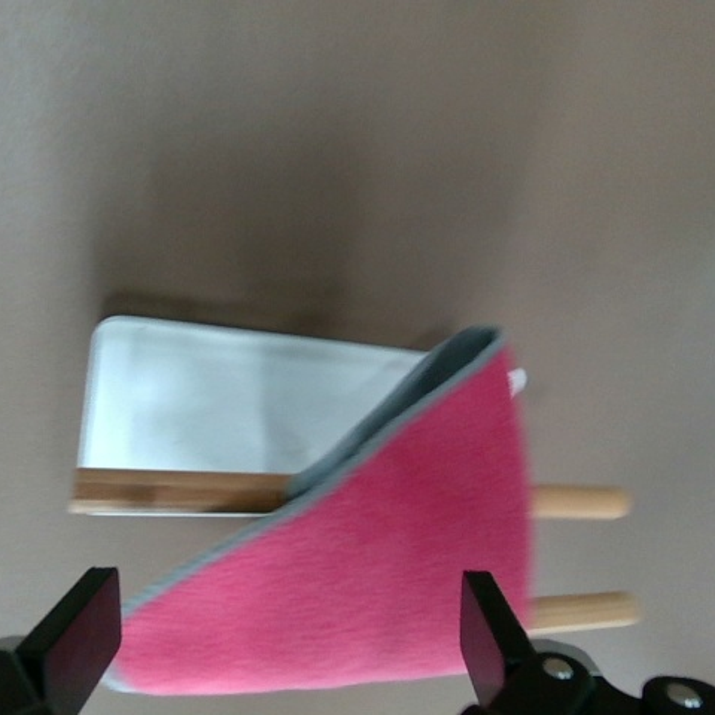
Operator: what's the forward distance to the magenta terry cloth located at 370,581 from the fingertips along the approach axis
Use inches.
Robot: The magenta terry cloth located at 370,581 is 1.1 inches ahead.
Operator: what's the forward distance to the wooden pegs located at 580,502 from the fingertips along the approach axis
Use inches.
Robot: The wooden pegs located at 580,502 is 3.7 inches ahead.
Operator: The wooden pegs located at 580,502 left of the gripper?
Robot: No.
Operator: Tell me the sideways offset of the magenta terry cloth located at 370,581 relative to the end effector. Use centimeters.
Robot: Probably 2.4 centimeters to the right.
